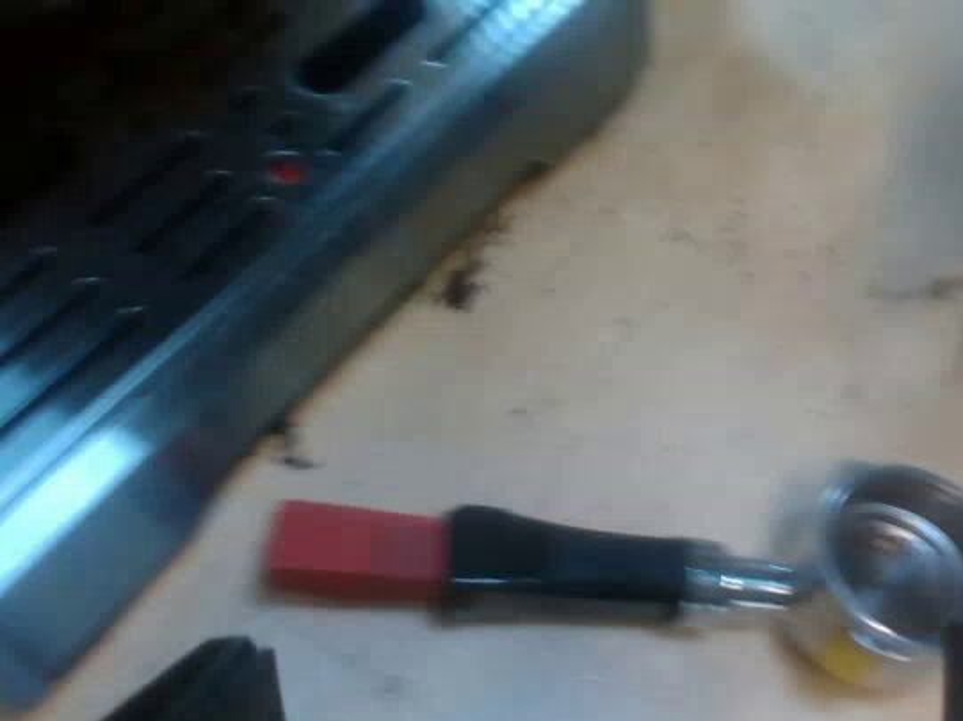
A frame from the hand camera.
**Question:** How long is the dark handle, measured along its longest visible side (cm)? Number only.
**Answer:** 6.7

**Question:** Width across the dark handle, please. (Unit: cm) Number only.
**Answer:** 1.9

